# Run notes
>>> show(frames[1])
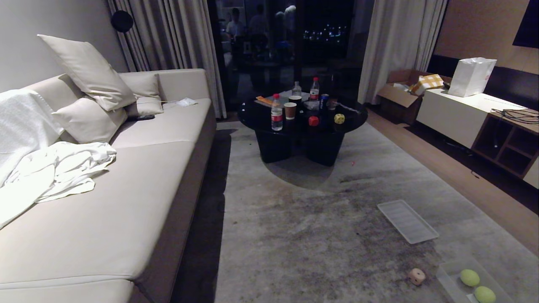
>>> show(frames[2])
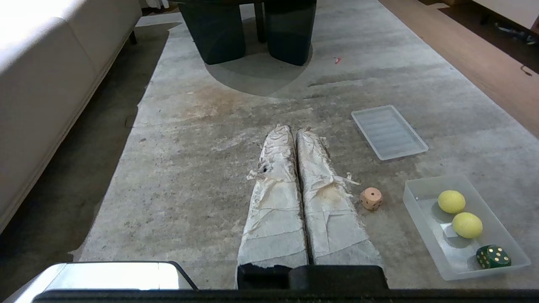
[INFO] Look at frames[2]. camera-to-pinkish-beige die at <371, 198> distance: 79.0 centimetres
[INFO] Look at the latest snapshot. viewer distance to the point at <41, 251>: 81.8 centimetres
